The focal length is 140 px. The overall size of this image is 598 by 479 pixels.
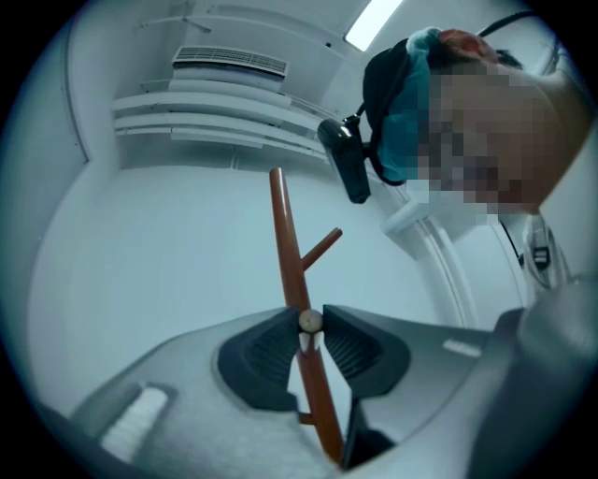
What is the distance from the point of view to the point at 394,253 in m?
1.48

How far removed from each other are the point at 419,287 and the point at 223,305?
1956mm

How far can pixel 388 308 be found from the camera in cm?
101.3

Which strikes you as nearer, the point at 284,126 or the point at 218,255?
the point at 218,255

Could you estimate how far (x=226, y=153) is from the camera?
3.872ft

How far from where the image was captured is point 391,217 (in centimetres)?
156.5

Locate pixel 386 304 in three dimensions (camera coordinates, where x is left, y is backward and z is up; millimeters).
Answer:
(-697, -1026, -563)

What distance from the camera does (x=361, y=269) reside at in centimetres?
110.9

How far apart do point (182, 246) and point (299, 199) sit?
957 millimetres

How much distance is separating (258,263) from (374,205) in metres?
1.80

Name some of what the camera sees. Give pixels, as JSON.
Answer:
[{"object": "pole", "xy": [285, 234]}]

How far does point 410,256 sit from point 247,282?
1.97 metres

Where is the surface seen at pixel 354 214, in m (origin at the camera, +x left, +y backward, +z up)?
(-0.567, -1.510, 0.260)

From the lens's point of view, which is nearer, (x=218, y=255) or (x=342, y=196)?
(x=218, y=255)

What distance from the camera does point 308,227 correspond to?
110.7cm

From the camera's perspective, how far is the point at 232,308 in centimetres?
60.8

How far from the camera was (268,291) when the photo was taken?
728 millimetres

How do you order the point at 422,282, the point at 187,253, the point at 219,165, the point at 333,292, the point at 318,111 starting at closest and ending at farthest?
the point at 187,253 < the point at 333,292 < the point at 219,165 < the point at 318,111 < the point at 422,282
